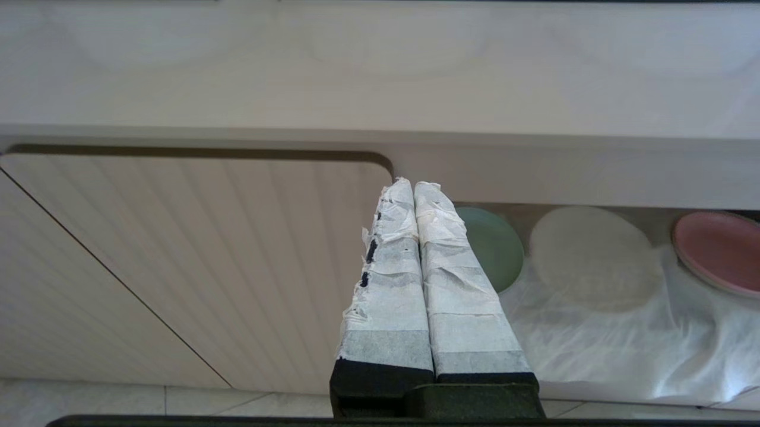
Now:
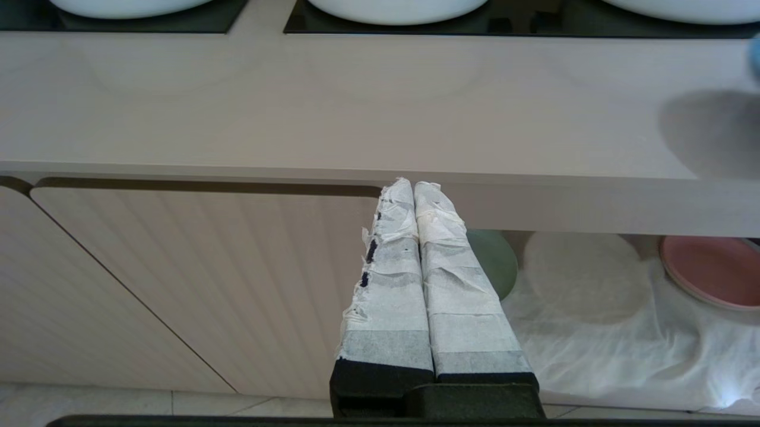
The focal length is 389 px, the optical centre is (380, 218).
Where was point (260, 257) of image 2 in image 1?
[251, 235]
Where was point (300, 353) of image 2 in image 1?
[297, 343]
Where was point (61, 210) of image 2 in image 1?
[34, 182]
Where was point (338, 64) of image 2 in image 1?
[335, 29]
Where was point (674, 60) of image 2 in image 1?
[695, 24]
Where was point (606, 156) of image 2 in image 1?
[627, 117]
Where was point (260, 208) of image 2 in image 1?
[250, 177]
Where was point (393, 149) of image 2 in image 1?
[394, 111]
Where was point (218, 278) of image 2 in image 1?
[208, 259]
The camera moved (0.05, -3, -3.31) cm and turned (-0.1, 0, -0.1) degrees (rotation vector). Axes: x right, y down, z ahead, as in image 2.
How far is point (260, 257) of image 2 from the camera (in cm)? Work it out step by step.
Match in image 1: (251, 235)
Lens distortion: small
Without the rotation = (251, 235) rotated by (0.1, 0, 0.1) degrees = (251, 234)
Parallax in y = 234 - 257 = -23 px
Pixels from centre = 234 - 218 = 16 px
Depth = (focal length * move down - pixels from centre * move ahead) / parallax = (389 * (-3) - 16 * (-3.31)) / (-23) = (-1167 - (-52.96)) / (-23) = -1114.04 / (-23) = 48.4 cm
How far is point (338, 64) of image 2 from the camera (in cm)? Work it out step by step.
Match in image 1: (335, 29)
Lens distortion: small
Without the rotation = (335, 29) rotated by (0.1, 0, 0.1) degrees = (335, 28)
Parallax in y = 28 - 64 = -36 px
Pixels from centre = 28 - 218 = -190 px
Depth = (focal length * move down - pixels from centre * move ahead) / parallax = (389 * (-3) - (-190) * (-3.31)) / (-36) = (-1167 - 628.9) / (-36) = -1795.9 / (-36) = 49.9 cm
